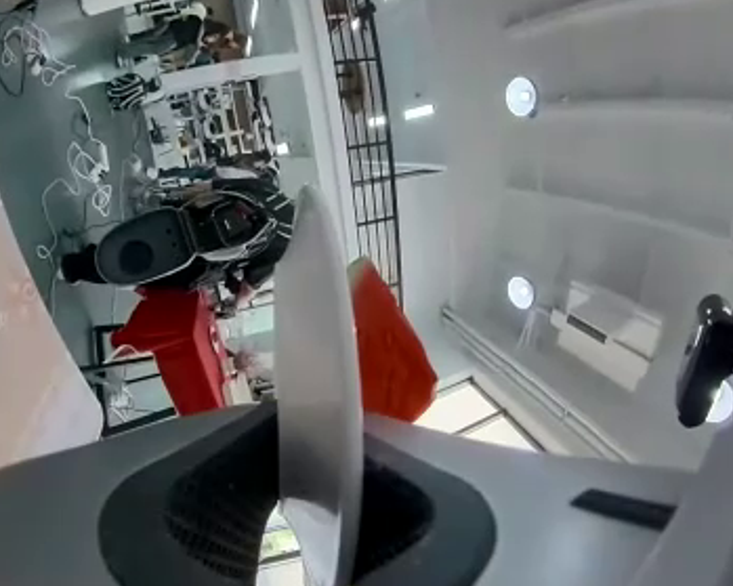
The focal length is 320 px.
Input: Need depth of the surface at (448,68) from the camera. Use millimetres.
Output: 4904
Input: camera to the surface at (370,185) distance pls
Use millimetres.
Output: 4895
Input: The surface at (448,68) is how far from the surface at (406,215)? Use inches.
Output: 111.0
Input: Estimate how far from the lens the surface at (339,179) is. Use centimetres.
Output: 444.4
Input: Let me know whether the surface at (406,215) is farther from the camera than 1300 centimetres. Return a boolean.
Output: false
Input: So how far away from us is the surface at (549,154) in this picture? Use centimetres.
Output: 451.2
